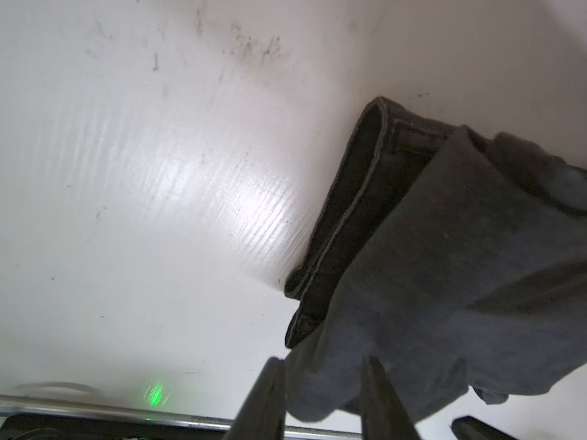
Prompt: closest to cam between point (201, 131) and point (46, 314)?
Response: point (201, 131)

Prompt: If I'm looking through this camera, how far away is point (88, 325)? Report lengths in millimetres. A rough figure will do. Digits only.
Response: 215

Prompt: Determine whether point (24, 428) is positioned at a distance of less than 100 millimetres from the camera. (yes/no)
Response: no

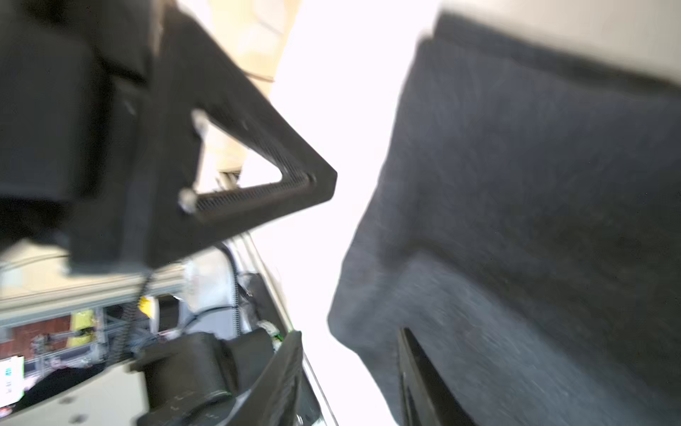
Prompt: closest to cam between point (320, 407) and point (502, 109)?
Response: point (502, 109)

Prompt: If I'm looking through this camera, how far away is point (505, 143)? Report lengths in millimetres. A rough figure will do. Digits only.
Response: 149

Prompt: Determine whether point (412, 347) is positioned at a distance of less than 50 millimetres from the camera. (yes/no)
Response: no

